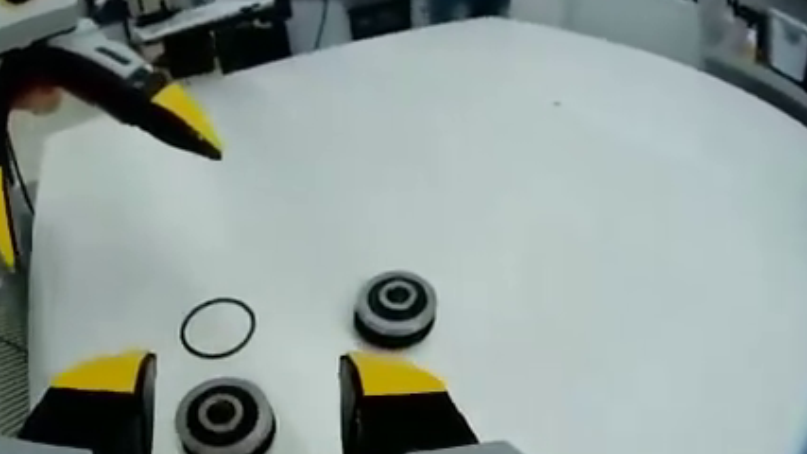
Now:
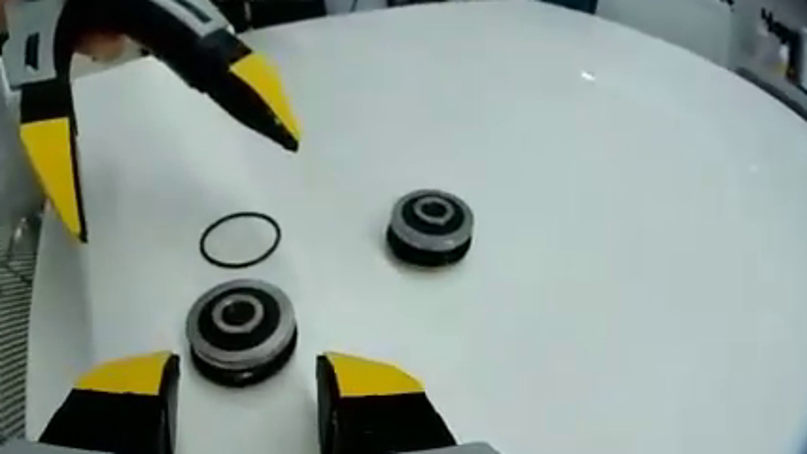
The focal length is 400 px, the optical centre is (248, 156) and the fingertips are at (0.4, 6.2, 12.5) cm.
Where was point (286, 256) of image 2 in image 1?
[260, 338]
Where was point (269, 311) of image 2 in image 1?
[248, 409]
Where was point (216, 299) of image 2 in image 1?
[200, 398]
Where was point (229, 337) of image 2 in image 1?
[214, 434]
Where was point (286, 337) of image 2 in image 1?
[266, 428]
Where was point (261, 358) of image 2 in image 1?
[245, 450]
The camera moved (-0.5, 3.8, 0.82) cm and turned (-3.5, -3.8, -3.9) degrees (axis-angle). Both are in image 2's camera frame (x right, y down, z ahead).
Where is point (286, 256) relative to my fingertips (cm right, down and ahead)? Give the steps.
Same point in image 1: (260, 338)
Lens distortion: too large to triangulate
Depth by eye ≈ 19.1 cm
Right of the camera ≈ 1.9 cm
Down from the camera ≈ 4.9 cm
Offset = (right, down, depth) − fingertips = (1.9, 4.9, 19.1) − (0.4, 6.2, 12.5) = (1.5, -1.3, 6.6) cm
Between the fingers? no
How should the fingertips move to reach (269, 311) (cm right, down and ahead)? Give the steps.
Same point in image 1: (248, 409)
Lens distortion: too large to triangulate
Depth by eye ≈ 14.0 cm
Right of the camera ≈ 0.8 cm
Down from the camera ≈ 5.7 cm
Offset = (right, down, depth) − fingertips = (0.8, 5.7, 14.0) − (0.4, 6.2, 12.5) = (0.4, -0.5, 1.5) cm
Between the fingers? maybe
